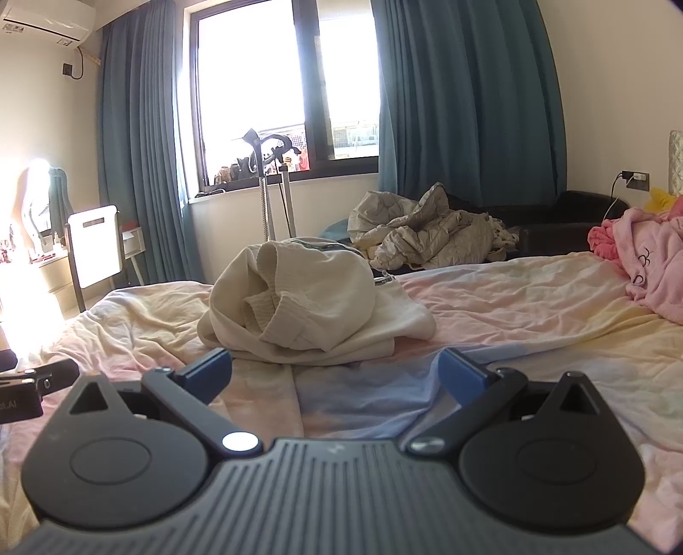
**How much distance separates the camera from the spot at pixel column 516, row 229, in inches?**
Approximately 58.8 in

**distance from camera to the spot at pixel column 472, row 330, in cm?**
Approximately 46.5 cm

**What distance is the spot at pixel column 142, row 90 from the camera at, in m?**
Approximately 1.493 m

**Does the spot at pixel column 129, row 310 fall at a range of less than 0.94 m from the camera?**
Yes

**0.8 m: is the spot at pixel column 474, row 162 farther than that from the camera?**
Yes

